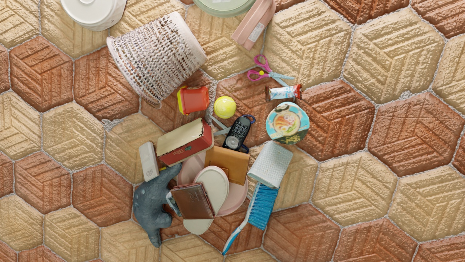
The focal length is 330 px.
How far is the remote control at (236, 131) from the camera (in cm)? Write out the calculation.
Edge pixels: (244, 115), (236, 151)
Real size across the line of sight ≈ 10.9 cm
Size in pixels = √((244 − 236)² + (151 − 115)²) = 37 px
Depth = focal length × real size / size in pixels = 330 × 10.9 / 37 = 97.2 cm
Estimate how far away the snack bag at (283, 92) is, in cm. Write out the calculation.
Edge pixels: (265, 93), (301, 91)
Real size across the line of sight ≈ 10.1 cm
Size in pixels = √((301 − 265)² + (93 − 91)²) = 36 px
Depth = focal length × real size / size in pixels = 330 × 10.1 / 36 = 92.6 cm
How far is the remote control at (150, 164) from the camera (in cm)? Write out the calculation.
Edge pixels: (145, 142), (152, 179)
Real size across the line of sight ≈ 11.5 cm
Size in pixels = √((152 − 145)² + (179 − 142)²) = 38 px
Depth = focal length × real size / size in pixels = 330 × 11.5 / 38 = 99.9 cm
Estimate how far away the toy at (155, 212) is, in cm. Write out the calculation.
Edge pixels: (170, 166), (156, 247)
Real size across the line of sight ≈ 26.6 cm
Size in pixels = √((170 − 156)² + (247 − 166)²) = 82 px
Depth = focal length × real size / size in pixels = 330 × 26.6 / 82 = 107.0 cm
